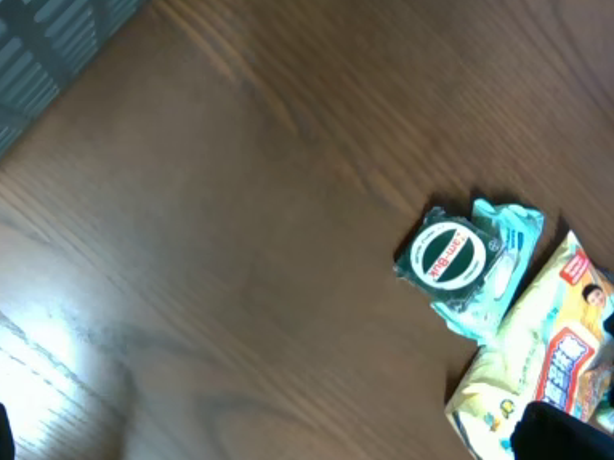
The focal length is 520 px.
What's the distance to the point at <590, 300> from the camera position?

45.8 cm.

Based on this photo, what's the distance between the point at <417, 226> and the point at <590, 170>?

17.3 cm.

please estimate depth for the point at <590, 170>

49.2 cm.

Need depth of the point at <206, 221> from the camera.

40.5 cm.

